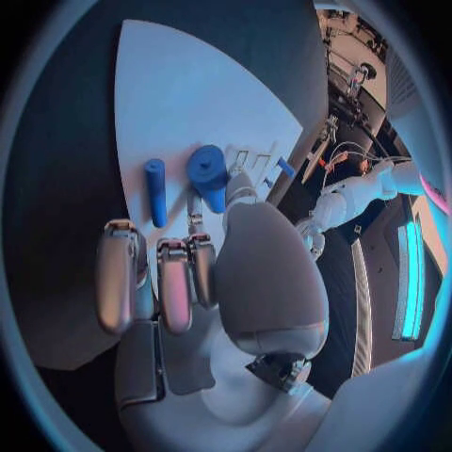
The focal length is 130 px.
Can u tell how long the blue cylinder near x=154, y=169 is 4.7 centimeters.
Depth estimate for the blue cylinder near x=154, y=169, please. 7.5 centimeters.
